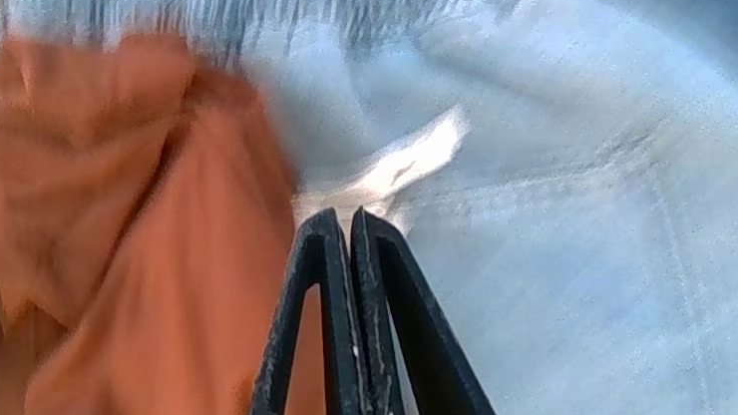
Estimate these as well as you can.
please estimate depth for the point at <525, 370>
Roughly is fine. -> ~263 mm
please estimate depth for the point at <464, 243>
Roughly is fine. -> ~273 mm
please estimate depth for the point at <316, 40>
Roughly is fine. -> ~271 mm
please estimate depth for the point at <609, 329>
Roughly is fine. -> ~253 mm
